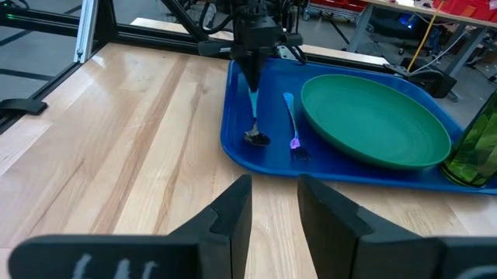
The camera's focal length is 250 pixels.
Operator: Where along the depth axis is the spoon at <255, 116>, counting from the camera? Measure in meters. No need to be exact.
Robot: 0.40
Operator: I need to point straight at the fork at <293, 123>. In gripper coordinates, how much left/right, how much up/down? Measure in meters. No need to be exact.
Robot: 0.06 to the right; 0.06 down
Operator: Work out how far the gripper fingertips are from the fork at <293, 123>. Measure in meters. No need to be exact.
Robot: 0.32
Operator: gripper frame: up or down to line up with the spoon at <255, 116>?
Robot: down
